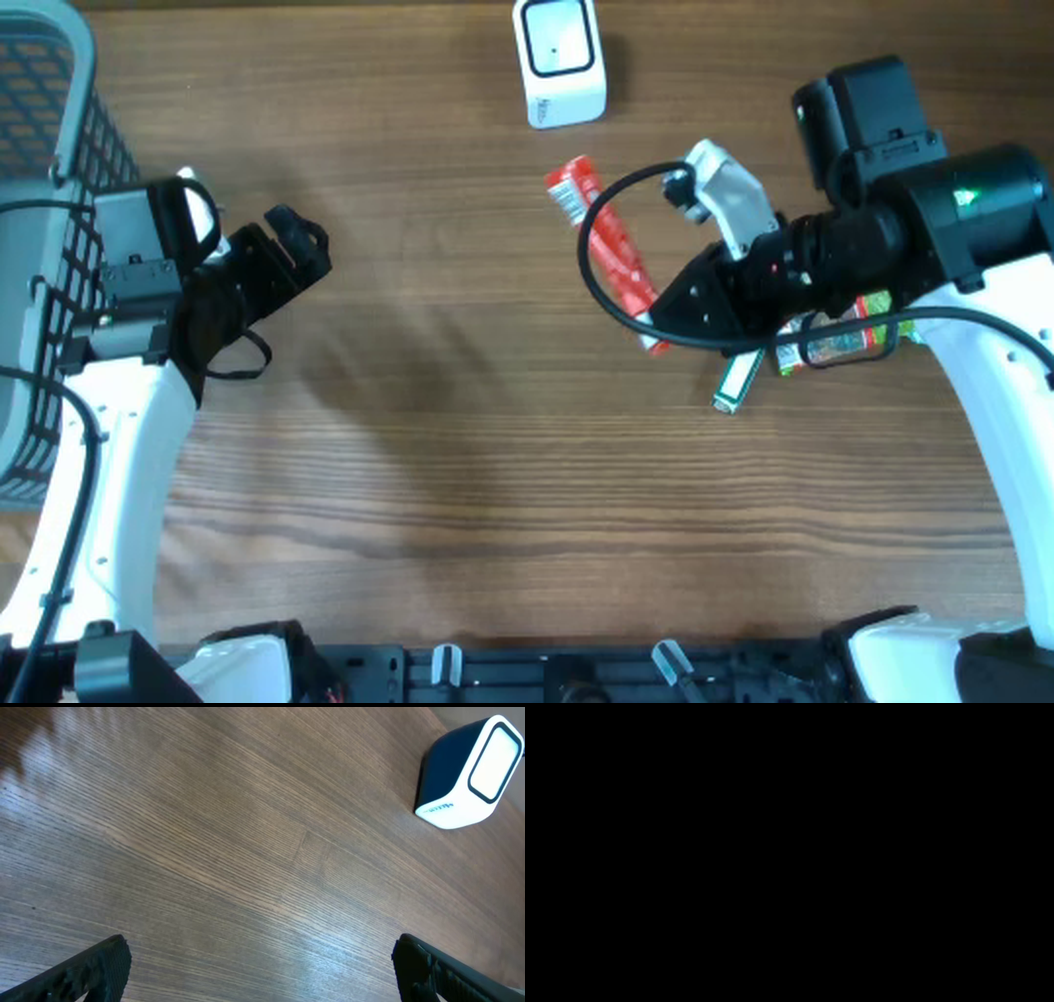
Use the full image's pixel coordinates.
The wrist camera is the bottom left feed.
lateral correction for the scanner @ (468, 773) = right
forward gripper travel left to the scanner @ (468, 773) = 25.6cm
